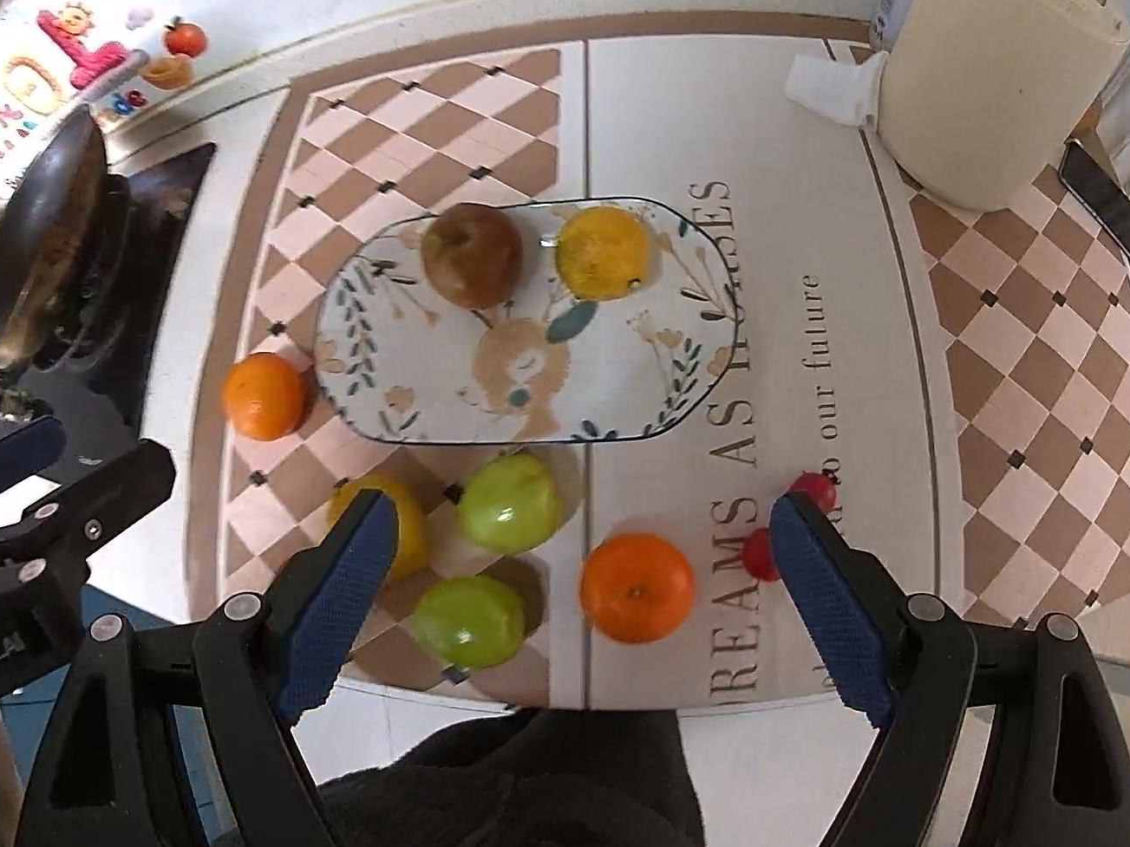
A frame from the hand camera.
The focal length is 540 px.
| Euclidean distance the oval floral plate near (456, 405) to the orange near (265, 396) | 5.4 in |
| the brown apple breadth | 2.5 in |
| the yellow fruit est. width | 2.2 in |
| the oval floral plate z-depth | 13.2 in |
